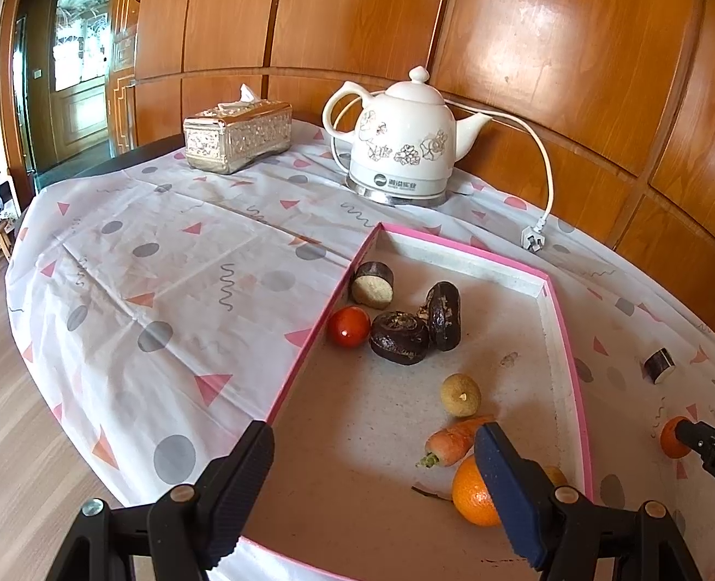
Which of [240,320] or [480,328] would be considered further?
[480,328]

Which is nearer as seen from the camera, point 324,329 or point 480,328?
point 324,329

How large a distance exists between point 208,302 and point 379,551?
0.727 ft

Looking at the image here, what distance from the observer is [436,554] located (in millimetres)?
129

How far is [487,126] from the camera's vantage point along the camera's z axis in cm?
47.3

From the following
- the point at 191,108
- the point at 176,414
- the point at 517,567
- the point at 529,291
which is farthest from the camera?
the point at 191,108

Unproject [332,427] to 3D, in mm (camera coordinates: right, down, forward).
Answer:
(-15, 79, 184)

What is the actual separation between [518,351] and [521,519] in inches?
8.42

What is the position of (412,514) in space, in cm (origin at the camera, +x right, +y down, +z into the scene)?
(2.8, 11.7, 14.7)

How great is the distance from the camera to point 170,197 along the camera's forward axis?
1.361 ft

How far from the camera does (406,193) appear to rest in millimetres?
441

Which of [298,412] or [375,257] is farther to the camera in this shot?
[375,257]

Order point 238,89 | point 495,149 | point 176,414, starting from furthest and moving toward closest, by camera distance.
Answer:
point 238,89 > point 495,149 > point 176,414

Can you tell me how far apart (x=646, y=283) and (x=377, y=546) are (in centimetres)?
55.9

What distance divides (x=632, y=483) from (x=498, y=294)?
22.0cm

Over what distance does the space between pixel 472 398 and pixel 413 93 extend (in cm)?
38.8

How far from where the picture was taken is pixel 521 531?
0.06 meters

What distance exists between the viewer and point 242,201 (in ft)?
1.35

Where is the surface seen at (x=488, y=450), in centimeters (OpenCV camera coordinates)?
(4.2, 5.0, 9.3)

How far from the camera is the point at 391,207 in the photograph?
1.447 feet

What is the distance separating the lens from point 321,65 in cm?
56.4

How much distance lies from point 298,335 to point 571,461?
214mm

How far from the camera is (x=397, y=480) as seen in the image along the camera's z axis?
162 mm
